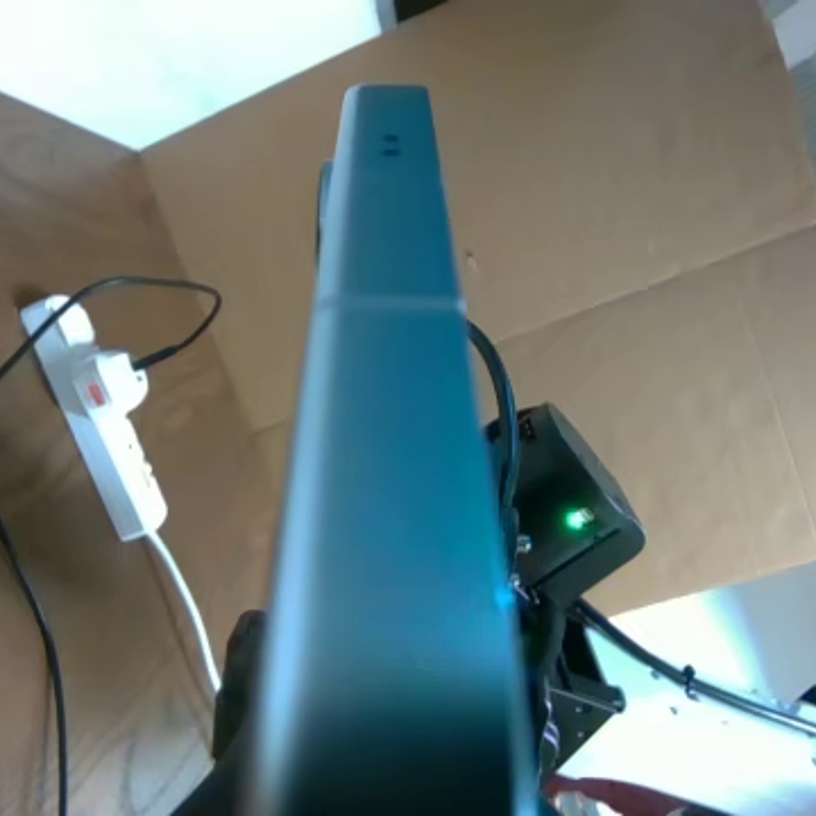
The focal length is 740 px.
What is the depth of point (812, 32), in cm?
289.2
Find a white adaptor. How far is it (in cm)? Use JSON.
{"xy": [98, 386], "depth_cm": 57.5}
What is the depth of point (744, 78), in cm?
84.9
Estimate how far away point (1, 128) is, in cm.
66.6
